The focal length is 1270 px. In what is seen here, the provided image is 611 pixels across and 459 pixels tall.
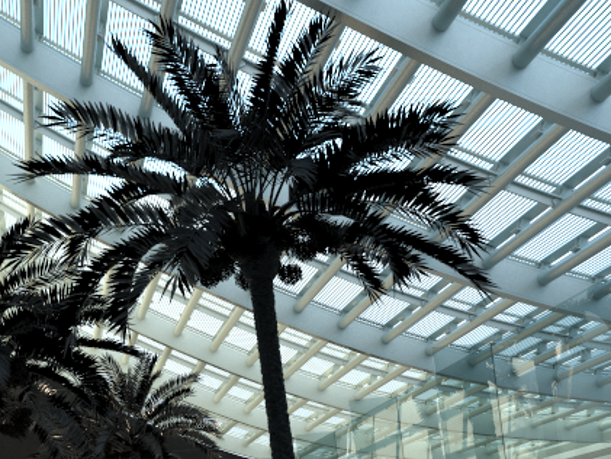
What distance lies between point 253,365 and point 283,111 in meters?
18.3

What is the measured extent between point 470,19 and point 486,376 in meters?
5.46

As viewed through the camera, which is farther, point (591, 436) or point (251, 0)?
point (251, 0)

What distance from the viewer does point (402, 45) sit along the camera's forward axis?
46.6 feet

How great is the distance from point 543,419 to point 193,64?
563cm

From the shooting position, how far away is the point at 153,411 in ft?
109

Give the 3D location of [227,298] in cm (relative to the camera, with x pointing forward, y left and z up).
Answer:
(2554, 156, -138)

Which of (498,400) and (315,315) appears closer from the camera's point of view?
(498,400)

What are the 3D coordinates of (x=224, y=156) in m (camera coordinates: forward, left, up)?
(12.99, 0.80, 0.69)

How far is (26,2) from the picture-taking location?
18134mm

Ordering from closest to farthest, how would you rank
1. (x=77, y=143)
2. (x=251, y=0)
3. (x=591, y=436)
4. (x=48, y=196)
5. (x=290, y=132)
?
(x=591, y=436), (x=290, y=132), (x=251, y=0), (x=77, y=143), (x=48, y=196)

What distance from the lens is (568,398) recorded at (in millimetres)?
8940

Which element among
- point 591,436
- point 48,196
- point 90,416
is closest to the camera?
point 591,436

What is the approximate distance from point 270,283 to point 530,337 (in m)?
4.58

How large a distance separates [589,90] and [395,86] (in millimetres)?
2420

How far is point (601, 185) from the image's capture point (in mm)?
16336

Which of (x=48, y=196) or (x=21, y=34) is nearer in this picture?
(x=21, y=34)

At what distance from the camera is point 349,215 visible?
43.1ft

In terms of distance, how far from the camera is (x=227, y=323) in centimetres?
2860

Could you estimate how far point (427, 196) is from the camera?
550 inches

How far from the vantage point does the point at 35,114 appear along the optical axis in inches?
893

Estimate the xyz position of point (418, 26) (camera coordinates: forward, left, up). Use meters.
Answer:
(14.22, -1.22, 2.10)

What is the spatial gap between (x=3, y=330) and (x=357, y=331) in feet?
28.2
